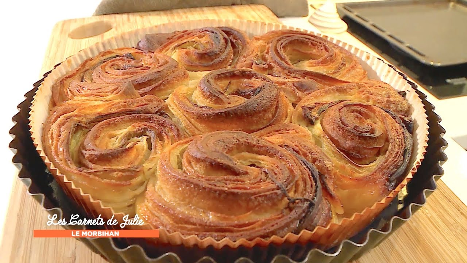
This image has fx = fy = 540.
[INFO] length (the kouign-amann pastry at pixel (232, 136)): 22.8 cm
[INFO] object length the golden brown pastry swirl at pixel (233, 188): 9.4 cm
